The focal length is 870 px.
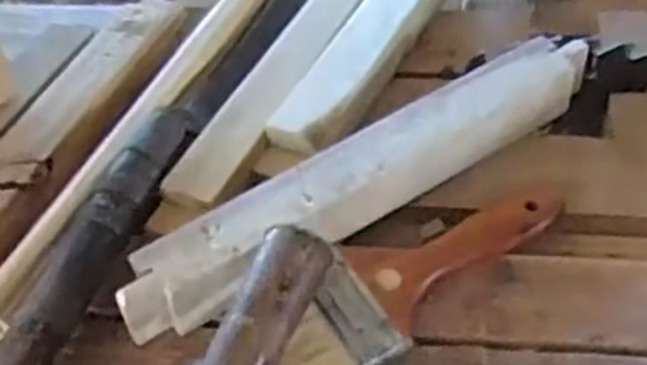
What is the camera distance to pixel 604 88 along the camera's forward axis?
0.561 metres

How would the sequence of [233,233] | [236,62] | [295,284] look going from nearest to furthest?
[295,284], [233,233], [236,62]

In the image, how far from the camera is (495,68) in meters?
0.534

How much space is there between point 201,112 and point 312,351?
0.559 feet

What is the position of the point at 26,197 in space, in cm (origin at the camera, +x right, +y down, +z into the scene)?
(-16.9, 0.8, 48.9)

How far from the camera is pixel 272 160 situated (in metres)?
0.510

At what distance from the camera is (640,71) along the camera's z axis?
0.555m

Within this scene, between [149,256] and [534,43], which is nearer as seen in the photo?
[149,256]

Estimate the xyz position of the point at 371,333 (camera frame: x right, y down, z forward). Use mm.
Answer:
(24, 75, 433)

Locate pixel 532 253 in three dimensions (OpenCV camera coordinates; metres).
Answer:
(0.115, 0.039, 0.483)

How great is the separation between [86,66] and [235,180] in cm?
13.7

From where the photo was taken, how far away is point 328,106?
52.3 cm

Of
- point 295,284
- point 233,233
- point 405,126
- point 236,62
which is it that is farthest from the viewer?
point 236,62

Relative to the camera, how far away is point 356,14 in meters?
0.576

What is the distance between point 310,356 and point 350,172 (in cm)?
10.4

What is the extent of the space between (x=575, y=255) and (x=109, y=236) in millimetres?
254

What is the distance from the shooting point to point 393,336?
0.432 meters

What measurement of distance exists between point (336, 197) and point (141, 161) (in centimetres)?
11.2

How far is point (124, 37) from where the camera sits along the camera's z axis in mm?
573

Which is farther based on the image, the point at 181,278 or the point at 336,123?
the point at 336,123

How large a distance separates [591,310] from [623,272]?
0.032 metres

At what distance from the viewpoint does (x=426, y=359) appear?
1.419 ft
